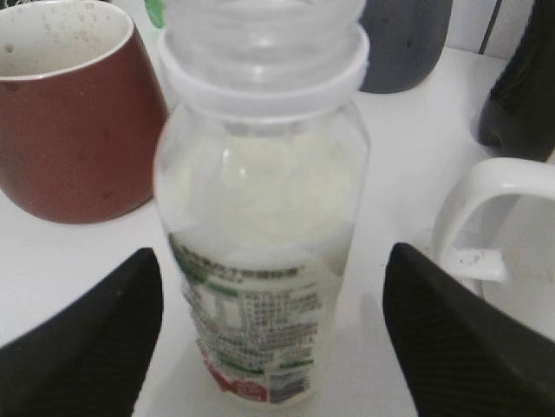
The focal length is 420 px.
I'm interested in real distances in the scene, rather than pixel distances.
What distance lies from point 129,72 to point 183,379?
0.126 metres

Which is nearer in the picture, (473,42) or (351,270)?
(351,270)

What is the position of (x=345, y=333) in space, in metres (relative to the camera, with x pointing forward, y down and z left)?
(0.176, 0.058, -0.027)

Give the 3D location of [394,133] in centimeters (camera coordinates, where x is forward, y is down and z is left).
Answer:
(27.1, -3.8, -7.3)

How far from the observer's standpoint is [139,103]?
0.190 meters

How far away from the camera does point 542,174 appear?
0.448ft

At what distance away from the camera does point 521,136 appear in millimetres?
227

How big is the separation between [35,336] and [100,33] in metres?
0.178

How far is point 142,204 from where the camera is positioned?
22.5 cm

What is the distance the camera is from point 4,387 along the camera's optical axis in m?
0.062

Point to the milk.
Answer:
(261, 218)

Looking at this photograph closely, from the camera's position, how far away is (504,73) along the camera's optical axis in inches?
9.40

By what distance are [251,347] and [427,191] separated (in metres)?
0.158

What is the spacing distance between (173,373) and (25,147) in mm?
108

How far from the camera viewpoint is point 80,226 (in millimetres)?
215

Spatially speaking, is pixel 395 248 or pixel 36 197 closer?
pixel 395 248

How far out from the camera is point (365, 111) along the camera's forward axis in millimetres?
288

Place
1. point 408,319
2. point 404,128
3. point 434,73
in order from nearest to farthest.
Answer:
point 408,319 → point 404,128 → point 434,73
